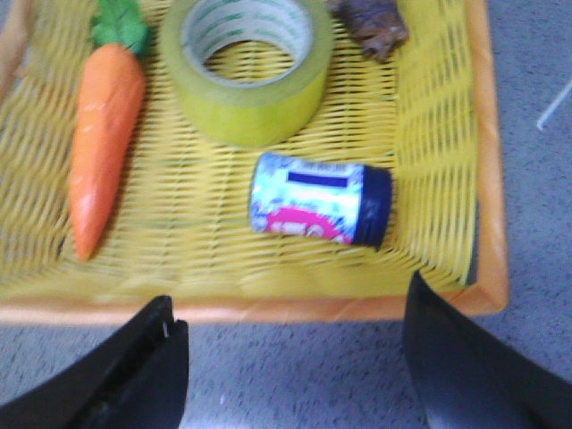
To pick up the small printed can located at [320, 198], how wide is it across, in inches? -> 1.7 inches.
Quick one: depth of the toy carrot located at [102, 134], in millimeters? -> 284 millimeters.
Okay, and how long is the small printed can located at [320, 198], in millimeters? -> 78 millimeters.
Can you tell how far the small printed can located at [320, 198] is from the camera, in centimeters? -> 24.3 centimeters.
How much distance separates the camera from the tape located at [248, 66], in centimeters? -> 34.0 centimeters.
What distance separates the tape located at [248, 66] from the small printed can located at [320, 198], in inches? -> 5.9 inches.
